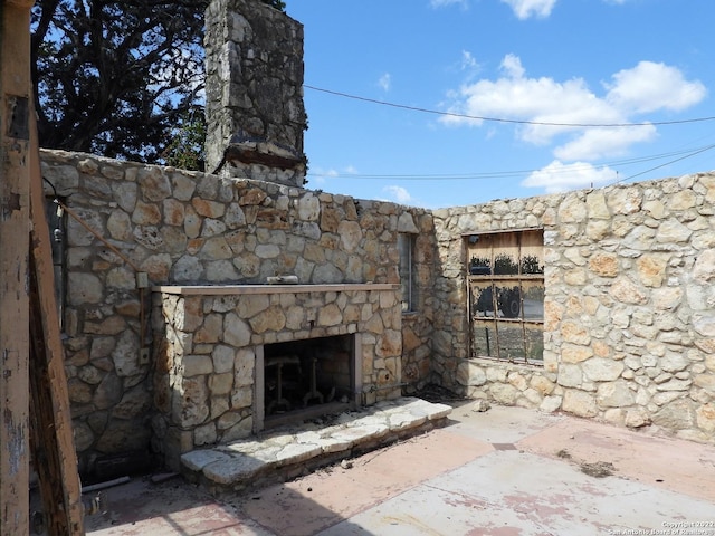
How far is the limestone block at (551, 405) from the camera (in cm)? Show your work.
Opposite edges: (539, 404), (561, 404)
Real span: about 26.8 cm
Span in the image = 561 - 539 = 22 px
Focal length: about 470 px
Distance = focal length * real span / span in the image = 470 * 26.8 / 22 = 572.5 cm
